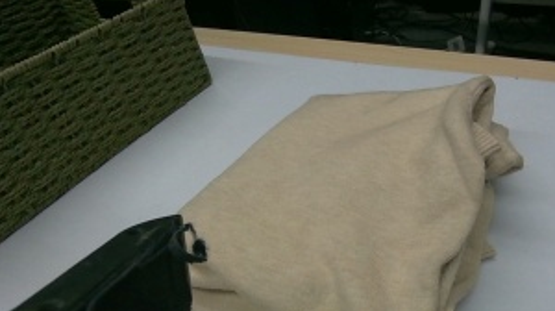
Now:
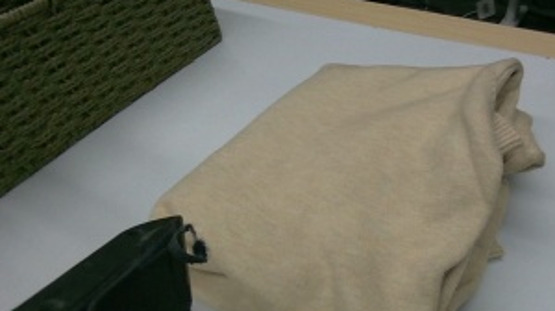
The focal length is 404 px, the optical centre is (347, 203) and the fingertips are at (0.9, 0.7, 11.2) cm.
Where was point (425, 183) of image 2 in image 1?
[415, 189]
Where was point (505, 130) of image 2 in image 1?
[484, 137]
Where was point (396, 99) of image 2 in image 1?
[381, 119]
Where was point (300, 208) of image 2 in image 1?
[300, 221]
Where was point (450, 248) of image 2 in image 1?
[444, 245]
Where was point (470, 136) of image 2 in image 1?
[453, 142]
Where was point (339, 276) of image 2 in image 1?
[342, 280]
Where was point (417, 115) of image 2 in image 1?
[402, 131]
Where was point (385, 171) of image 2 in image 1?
[377, 182]
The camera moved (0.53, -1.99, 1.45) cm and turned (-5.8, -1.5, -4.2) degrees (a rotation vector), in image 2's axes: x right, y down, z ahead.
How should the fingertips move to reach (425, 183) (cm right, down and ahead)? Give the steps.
Match in image 1: (415, 189)
Lens distortion: small
With the camera's turn undone = (415, 189) rotated by (5.8, 1.5, 4.2) degrees = (429, 153)
Shift in y = 153 - 183 = -30 px
Pixels from centre = 153 - 203 = -50 px
Depth = (focal length · move down - pixels from centre · move ahead) / shift = (404 · (-1.99) - (-50) · 1.45) / (-30) = (-803.96 - (-72.5)) / (-30) = -731.46 / (-30) = 24.4 cm
Right of the camera = (x - centre x) · depth / focal length = (425 - 347) · 24.4 / 404 = 4.7 cm
Down from the camera = (y - centre y) · depth / focal length = (183 - 203) · 24.4 / 404 = -1.2 cm
Offset = (right, down, depth) - fingertips = (4.7, -1.2, 24.4) - (0.9, 0.7, 11.2) = (3.8, -1.9, 13.2) cm
Is that point where the fingertips would close? no
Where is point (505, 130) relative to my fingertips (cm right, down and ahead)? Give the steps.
Match in image 1: (484, 137)
Lens distortion: small
With the camera's turn undone = (484, 137) rotated by (5.8, 1.5, 4.2) degrees = (505, 104)
Shift in y = 104 - 130 = -26 px
Pixels from centre = 104 - 203 = -99 px
Depth = (focal length · move down - pixels from centre · move ahead) / shift = (404 · (-1.99) - (-99) · 1.45) / (-26) = (-803.96 - (-143.55)) / (-26) = -660.41 / (-26) = 25.4 cm
Right of the camera = (x - centre x) · depth / focal length = (505 - 347) · 25.4 / 404 = 9.9 cm
Down from the camera = (y - centre y) · depth / focal length = (130 - 203) · 25.4 / 404 = -4.6 cm
Offset = (right, down, depth) - fingertips = (9.9, -4.6, 25.4) - (0.9, 0.7, 11.2) = (9.0, -5.3, 14.2) cm
Is that point where the fingertips would close? no
